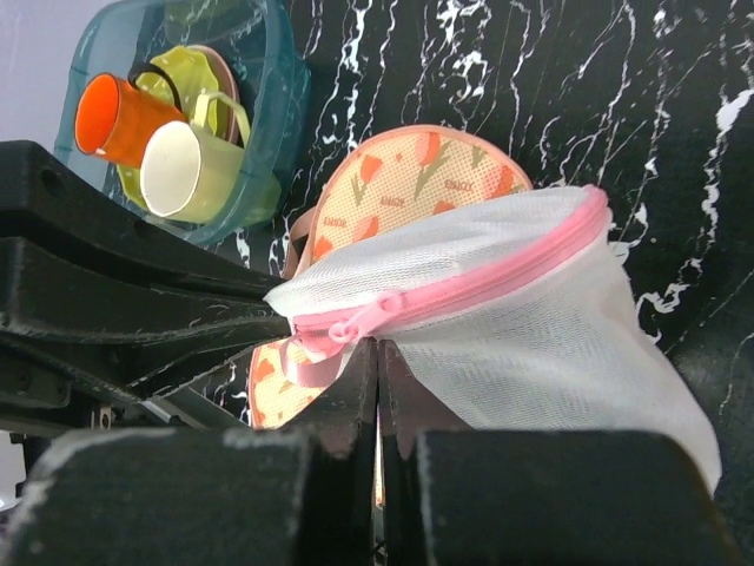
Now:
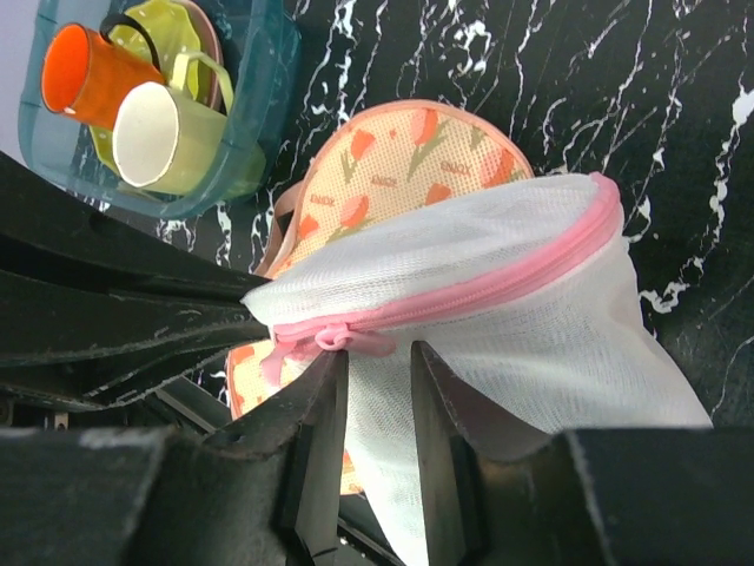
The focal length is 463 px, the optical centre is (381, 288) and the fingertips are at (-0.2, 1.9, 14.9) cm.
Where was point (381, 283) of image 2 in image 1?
[386, 276]
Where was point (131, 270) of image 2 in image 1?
[168, 268]
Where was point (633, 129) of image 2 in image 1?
[625, 141]
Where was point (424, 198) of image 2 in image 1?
[430, 215]
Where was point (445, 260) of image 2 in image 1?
[444, 254]
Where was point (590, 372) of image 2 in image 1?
[585, 367]
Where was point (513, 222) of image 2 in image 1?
[505, 224]
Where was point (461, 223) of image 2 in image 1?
[459, 226]
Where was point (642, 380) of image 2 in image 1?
[636, 376]
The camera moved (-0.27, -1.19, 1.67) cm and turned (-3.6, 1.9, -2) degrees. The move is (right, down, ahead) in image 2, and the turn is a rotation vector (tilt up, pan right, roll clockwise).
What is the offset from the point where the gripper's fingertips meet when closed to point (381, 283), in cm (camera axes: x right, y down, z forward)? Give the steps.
Same point in image 1: (386, 276)
Lens distortion: small
With the camera's turn undone = (386, 276) rotated by (3.6, -1.9, 2) degrees = (372, 247)
Disparity in y = 247 − 283 = -36 px
Pixels from centre = 247 − 288 = -41 px
Depth = (focal length × move down − pixels from centre × move ahead) / disparity = (463 × (-1.19) − (-41) × 1.67) / (-36) = (-550.97 − (-68.47)) / (-36) = -482.5 / (-36) = 13.4 cm
Right of the camera = (x − centre x) × depth / focal length = (381 − 381) × 13.4 / 463 = 0.0 cm
Down from the camera = (y − centre y) × depth / focal length = (283 − 288) × 13.4 / 463 = -0.1 cm
From the fingertips = (right, down, depth) − fingertips = (0.0, -0.1, 13.4) − (-0.2, 1.9, 14.9) = (0.2, -2.0, -1.5) cm
If I closed now, would that point be between the fingertips? no
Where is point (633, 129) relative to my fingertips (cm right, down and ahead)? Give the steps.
Same point in image 1: (625, 141)
Lens distortion: small
With the camera's turn undone = (625, 141) rotated by (3.6, -1.9, 2) degrees = (616, 120)
Disparity in x = 616 − 633 = -17 px
Pixels from centre = 616 − 381 = 235 px
Depth = (focal length × move right − pixels from centre × move ahead) / disparity = (463 × (-0.27) − 235 × 1.67) / (-17) = (-125.01 − 392.45) / (-17) = -517.46 / (-17) = 30.4 cm
Right of the camera ≈ 16.7 cm
Down from the camera ≈ -10.6 cm
From the fingertips = (right, down, depth) − fingertips = (16.7, -10.6, 30.4) − (-0.2, 1.9, 14.9) = (16.9, -12.5, 15.5) cm
If I closed now, would that point be between the fingertips? no
